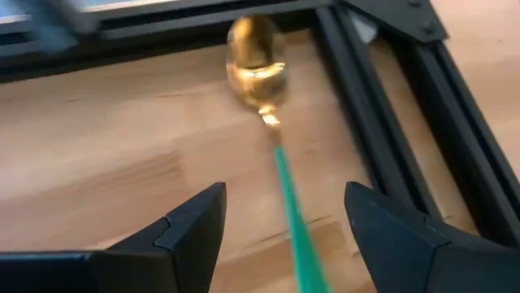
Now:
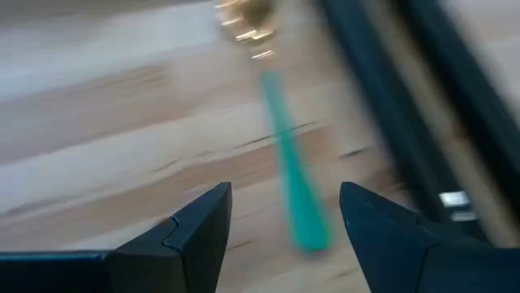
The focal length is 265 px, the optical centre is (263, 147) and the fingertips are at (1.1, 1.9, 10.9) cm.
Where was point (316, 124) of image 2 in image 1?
[329, 218]
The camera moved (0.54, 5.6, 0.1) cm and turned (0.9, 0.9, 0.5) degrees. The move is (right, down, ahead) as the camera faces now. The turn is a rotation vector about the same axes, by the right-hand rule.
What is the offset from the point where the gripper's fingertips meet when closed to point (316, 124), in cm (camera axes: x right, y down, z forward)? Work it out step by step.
In image 1: (329, 218)
Lens distortion: small
Corrected for the turn = (329, 218) rotated by (-0.9, -0.9, -0.5) degrees = (326, 222)
Disparity in y = 222 - 124 = 98 px
Pixels from centre = 222 - 147 = 75 px
Depth = (focal length × move down - pixels from centre × move ahead) / disparity = (265 × 5.6 - 75 × 0.1) / 98 = (1484 - 7.5) / 98 = 1476.5 / 98 = 15.1 cm
Right of the camera = (x - centre x) × depth / focal length = (316 - 263) × 15.1 / 265 = 3.0 cm
Down from the camera = (y - centre y) × depth / focal length = (124 - 147) × 15.1 / 265 = -1.3 cm
From the fingertips = (right, down, depth) - fingertips = (3.0, -1.3, 15.1) - (1.1, 1.9, 10.9) = (1.9, -3.2, 4.2) cm
Would closing now pinch that exact spot? no
